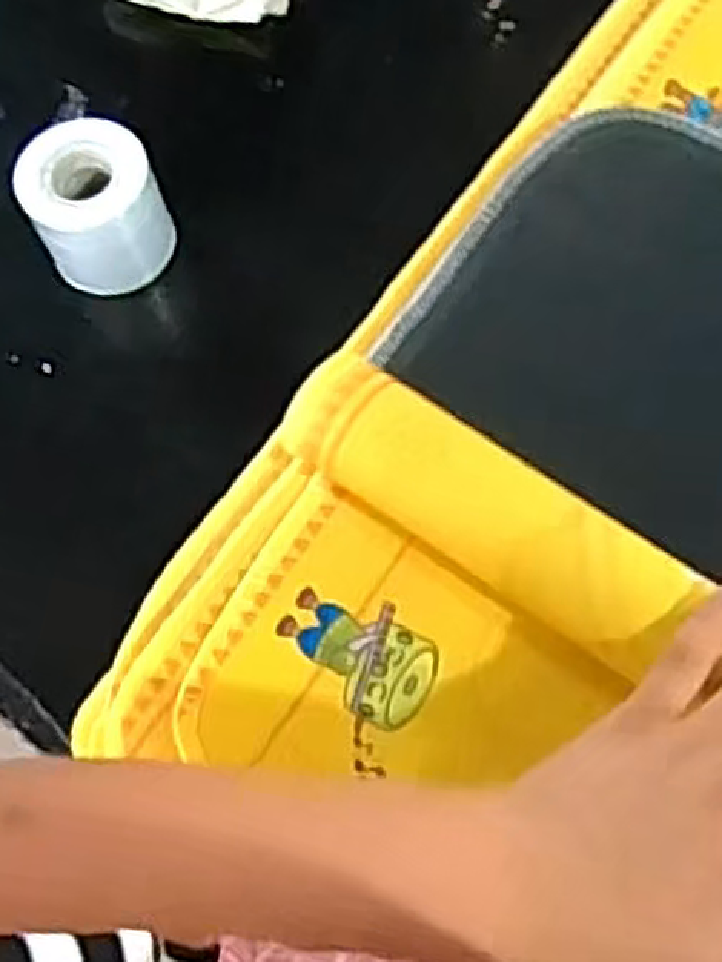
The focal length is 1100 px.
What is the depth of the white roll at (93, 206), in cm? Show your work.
Edges: (54, 124), (138, 291)
Physical size ~ 9.7 cm
Size in pixels = sqrt((138 - 54)**2 + (291 - 124)**2) = 187 px
Depth = focal length * physical size / size in pixels = 1100 * 9.7 / 187 = 57.1 cm
